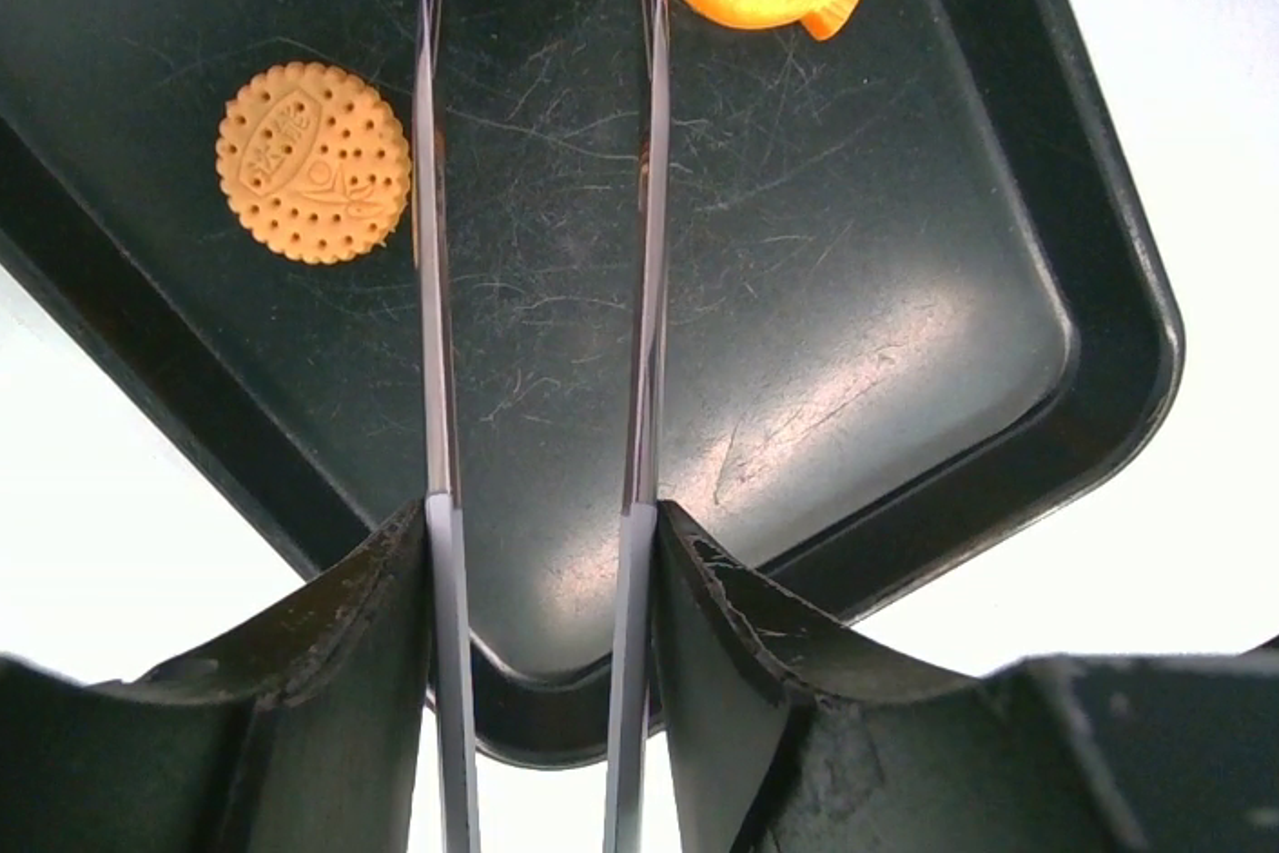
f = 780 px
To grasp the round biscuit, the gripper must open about 4.8 cm.
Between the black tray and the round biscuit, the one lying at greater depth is the black tray.
